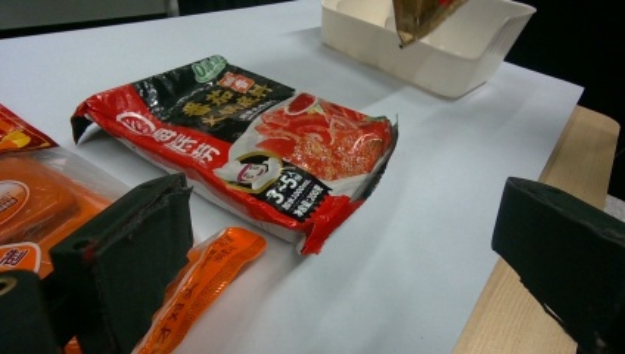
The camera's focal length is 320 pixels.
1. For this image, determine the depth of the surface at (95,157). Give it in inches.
The depth is 8.9 inches.
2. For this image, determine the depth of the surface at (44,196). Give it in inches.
The depth is 6.6 inches.
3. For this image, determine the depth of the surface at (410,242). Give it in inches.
The depth is 8.0 inches.
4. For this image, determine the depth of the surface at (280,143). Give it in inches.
The depth is 8.1 inches.
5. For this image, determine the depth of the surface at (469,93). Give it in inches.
The depth is 15.4 inches.
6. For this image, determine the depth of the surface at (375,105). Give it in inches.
The depth is 13.3 inches.
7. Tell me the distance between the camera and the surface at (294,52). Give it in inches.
It's about 16.5 inches away.
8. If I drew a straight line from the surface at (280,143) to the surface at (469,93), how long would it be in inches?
The distance is about 11.6 inches.
